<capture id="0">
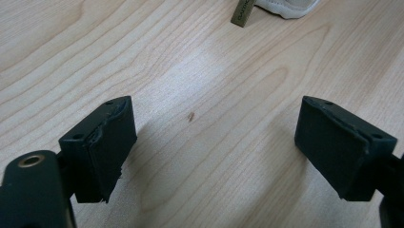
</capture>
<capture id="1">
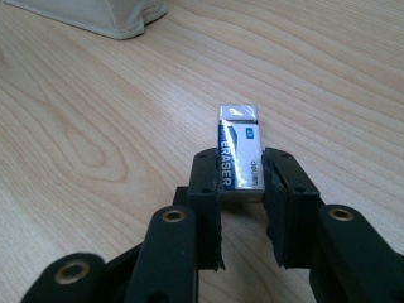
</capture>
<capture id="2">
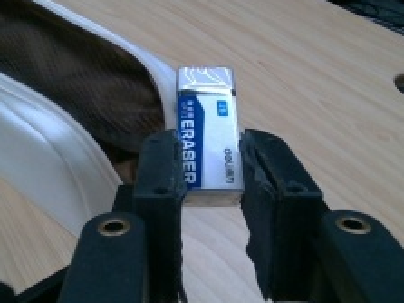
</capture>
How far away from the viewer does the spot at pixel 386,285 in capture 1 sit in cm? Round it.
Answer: Roughly 4 centimeters.
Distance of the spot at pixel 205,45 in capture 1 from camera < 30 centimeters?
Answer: Yep
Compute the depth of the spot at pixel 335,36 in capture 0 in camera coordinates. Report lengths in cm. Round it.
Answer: The spot at pixel 335,36 in capture 0 sits about 13 centimeters away.
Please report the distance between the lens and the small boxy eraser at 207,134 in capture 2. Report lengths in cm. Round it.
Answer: Roughly 9 centimeters from the viewpoint.
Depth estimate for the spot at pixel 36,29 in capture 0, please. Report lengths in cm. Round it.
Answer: It's about 13 centimeters away.
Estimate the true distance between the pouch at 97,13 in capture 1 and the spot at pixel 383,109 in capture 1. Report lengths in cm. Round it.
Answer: approx 17 centimeters
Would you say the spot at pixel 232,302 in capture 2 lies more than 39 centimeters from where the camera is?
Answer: Nope
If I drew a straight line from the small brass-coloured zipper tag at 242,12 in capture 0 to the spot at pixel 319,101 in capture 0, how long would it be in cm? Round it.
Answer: Looks like 8 centimeters.
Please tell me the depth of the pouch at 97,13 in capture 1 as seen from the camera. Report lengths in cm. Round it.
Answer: 17 centimeters from the camera.
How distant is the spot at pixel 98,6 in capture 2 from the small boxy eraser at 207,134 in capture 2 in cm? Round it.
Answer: 41 centimeters
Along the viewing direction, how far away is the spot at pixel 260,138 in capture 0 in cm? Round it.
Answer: Depth: 10 centimeters.
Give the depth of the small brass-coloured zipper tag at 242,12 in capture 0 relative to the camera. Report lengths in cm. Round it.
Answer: Roughly 13 centimeters.
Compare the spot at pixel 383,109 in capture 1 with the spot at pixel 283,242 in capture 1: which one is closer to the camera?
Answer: It looks like the spot at pixel 283,242 in capture 1 is nearer.
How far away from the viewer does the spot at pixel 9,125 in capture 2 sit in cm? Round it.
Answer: Estimated at 18 centimeters.
